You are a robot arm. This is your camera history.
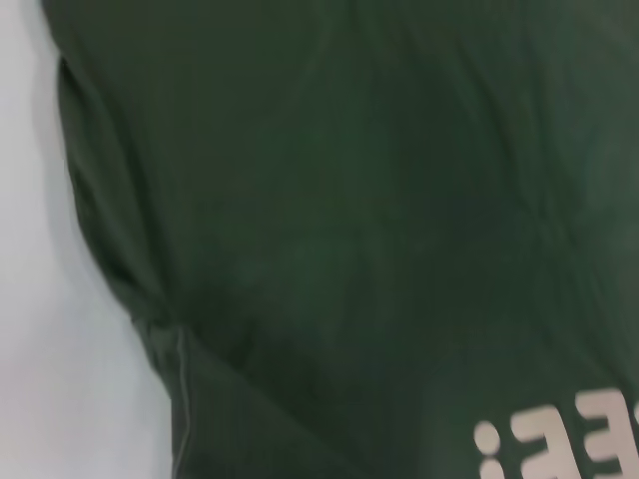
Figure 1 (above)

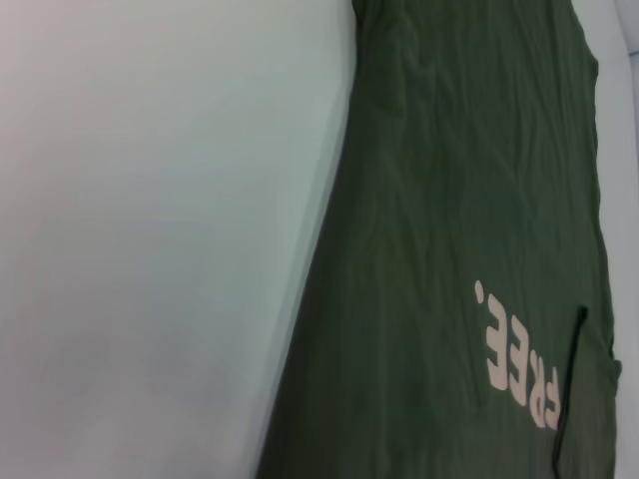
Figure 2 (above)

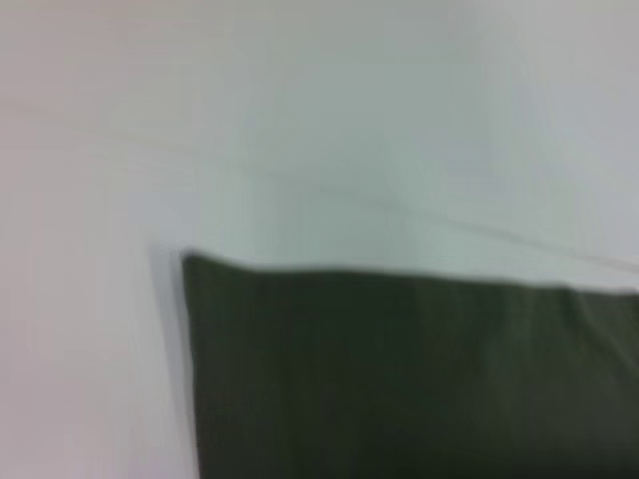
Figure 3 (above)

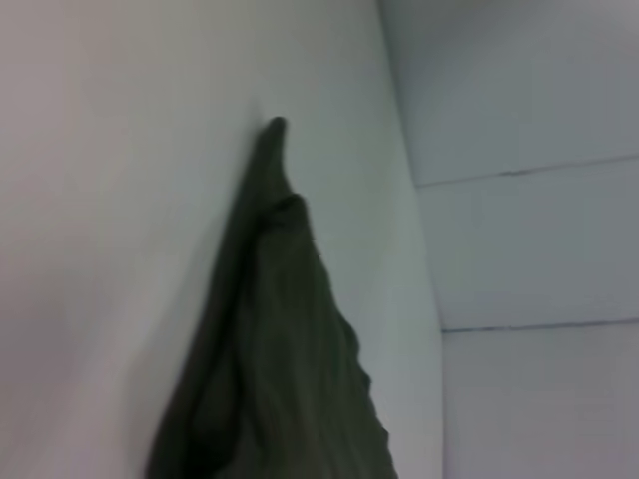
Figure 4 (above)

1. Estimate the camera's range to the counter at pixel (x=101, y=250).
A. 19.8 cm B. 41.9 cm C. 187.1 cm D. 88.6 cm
A. 19.8 cm
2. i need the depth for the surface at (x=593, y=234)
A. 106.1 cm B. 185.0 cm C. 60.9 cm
A. 106.1 cm
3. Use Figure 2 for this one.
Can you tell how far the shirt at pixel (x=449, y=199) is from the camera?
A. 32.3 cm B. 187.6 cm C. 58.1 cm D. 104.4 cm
A. 32.3 cm
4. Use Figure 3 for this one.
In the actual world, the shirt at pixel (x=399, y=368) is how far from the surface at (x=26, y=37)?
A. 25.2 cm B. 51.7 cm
A. 25.2 cm
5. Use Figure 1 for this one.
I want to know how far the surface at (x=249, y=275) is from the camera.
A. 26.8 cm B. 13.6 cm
A. 26.8 cm
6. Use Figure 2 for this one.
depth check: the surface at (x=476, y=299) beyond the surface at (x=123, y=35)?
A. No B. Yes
B. Yes
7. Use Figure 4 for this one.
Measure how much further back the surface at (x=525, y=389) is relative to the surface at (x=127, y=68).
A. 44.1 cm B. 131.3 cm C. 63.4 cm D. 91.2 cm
D. 91.2 cm
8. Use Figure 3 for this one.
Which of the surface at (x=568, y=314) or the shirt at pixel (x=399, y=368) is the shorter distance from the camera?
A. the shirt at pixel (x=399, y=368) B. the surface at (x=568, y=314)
A. the shirt at pixel (x=399, y=368)
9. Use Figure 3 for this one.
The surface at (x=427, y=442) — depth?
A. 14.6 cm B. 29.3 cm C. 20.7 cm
B. 29.3 cm
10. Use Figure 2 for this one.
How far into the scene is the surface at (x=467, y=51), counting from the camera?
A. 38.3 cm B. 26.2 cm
A. 38.3 cm
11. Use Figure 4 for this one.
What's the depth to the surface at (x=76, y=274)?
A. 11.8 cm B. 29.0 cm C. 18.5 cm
C. 18.5 cm
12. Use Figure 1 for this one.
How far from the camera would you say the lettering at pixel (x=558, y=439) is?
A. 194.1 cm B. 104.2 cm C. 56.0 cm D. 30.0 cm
D. 30.0 cm
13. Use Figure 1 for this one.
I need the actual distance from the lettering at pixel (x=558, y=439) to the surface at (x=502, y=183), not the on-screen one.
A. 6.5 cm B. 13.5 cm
B. 13.5 cm
